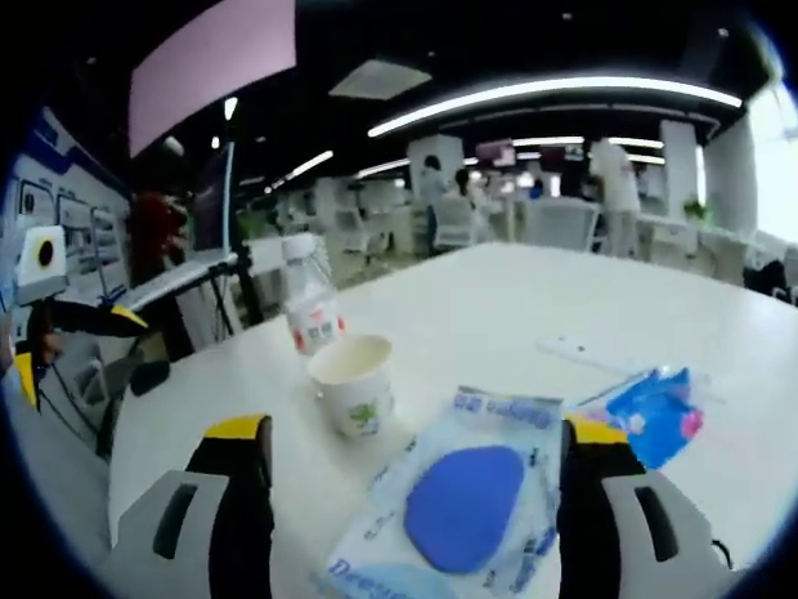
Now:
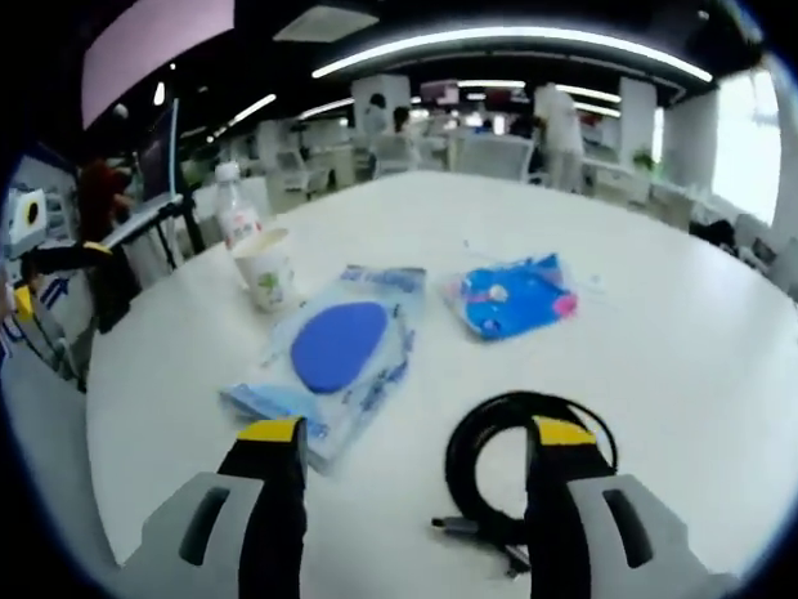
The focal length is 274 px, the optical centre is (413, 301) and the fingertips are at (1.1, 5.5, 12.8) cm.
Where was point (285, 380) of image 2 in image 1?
[399, 554]
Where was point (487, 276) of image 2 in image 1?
[626, 403]
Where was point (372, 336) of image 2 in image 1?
[509, 494]
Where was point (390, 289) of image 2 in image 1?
[519, 424]
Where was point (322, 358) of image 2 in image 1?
[450, 527]
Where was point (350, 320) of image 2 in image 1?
[478, 471]
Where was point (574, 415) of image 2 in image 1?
out of view
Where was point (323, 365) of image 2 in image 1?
[453, 536]
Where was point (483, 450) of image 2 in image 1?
out of view
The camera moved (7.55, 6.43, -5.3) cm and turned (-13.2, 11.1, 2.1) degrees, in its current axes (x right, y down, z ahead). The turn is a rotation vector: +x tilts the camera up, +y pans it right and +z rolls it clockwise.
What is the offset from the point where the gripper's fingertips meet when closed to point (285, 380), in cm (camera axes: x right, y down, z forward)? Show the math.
In image 1: (399, 554)
Lens distortion: too large to triangulate
Estimated depth ≈ 19.8 cm
Right of the camera ≈ -10.4 cm
Down from the camera ≈ 6.4 cm
Offset = (right, down, depth) - fingertips = (-10.4, 6.4, 19.8) - (1.1, 5.5, 12.8) = (-11.5, 0.9, 7.0) cm
Between the fingers? no
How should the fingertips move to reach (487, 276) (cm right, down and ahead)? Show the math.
In image 1: (626, 403)
Lens distortion: too large to triangulate
Estimated depth ≈ 26.3 cm
Right of the camera ≈ 7.3 cm
Down from the camera ≈ -2.5 cm
Offset = (right, down, depth) - fingertips = (7.3, -2.5, 26.3) - (1.1, 5.5, 12.8) = (6.2, -8.0, 13.5) cm
Between the fingers? no
